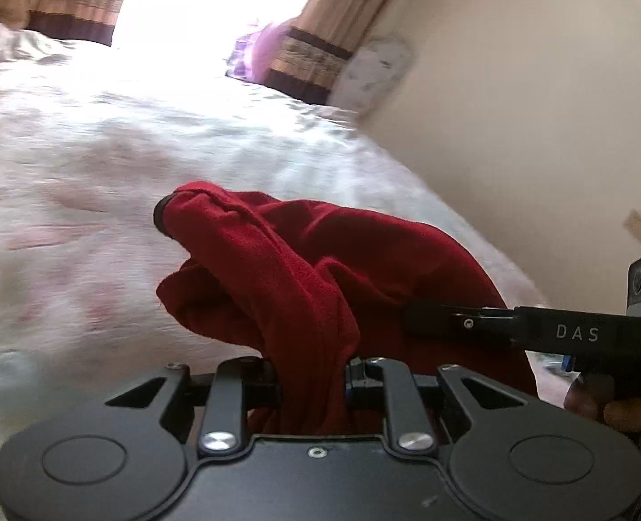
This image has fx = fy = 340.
**Question:** How far is the bed at x=87, y=187 from me, looking through this camera?
[A] 1.0 ft
[B] 0.5 ft
[C] 0.3 ft
**Answer:** A

**Question:** Between the bed at x=87, y=187 and the spot at pixel x=482, y=67, what's the distance?
[A] 6.1 ft
[B] 12.6 ft
[C] 1.4 ft
[D] 2.9 ft
**Answer:** A

**Question:** From this vantage point, how far off is the spot at pixel x=363, y=85?
[A] 12.6 ft
[B] 6.4 ft
**Answer:** B

**Question:** Check the photo: how much farther is the spot at pixel x=210, y=62 than the spot at pixel x=550, y=58?
[A] 4.8 ft
[B] 2.3 ft
[C] 1.6 ft
[D] 3.3 ft
**Answer:** D

